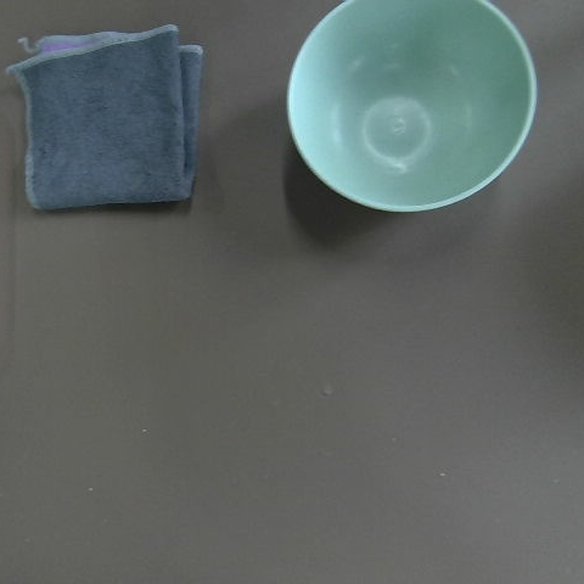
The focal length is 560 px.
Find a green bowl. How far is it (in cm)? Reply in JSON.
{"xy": [411, 91], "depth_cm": 36.4}
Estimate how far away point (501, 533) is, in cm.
34.5
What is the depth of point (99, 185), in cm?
40.3
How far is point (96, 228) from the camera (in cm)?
41.0
